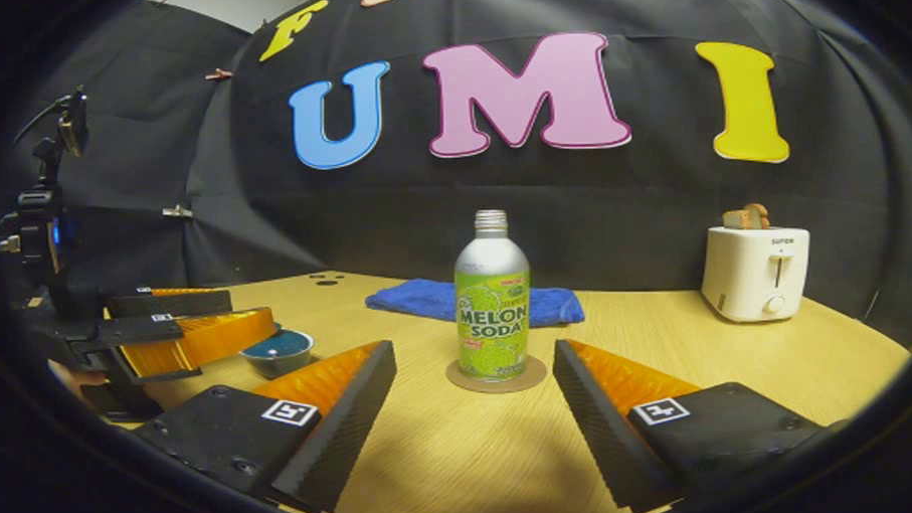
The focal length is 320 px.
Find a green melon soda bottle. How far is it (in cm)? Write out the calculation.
Position in the image: (493, 310)
Endpoints: (454, 297), (529, 297)
Size in pixels = 529 - 454 = 75 px
Real size ≈ 6.6 cm
Distance from the camera = focal length * real size / size in pixels = 320 * 6.6 / 75 = 28.2 cm
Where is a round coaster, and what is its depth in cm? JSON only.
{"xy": [499, 388], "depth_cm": 27.7}
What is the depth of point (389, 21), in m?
0.583
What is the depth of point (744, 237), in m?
0.317
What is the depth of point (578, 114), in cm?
53.0
